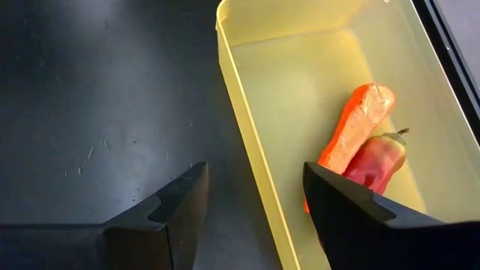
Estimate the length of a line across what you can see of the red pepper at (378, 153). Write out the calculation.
Real span ~ 3.7 cm
Endpoints: (364, 144), (398, 168)
Span in pixels = sqrt((398 - 364)**2 + (168 - 144)**2) = 42 px
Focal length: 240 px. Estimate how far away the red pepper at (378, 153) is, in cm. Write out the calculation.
Depth = focal length * real span / span in pixels = 240 * 3.7 / 42 = 21.1 cm
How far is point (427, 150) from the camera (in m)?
0.237
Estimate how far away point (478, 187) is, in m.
0.208
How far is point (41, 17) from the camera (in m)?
0.229
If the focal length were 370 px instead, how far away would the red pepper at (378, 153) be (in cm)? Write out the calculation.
Depth = focal length * real span / span in pixels = 370 * 3.7 / 42 = 32.6 cm
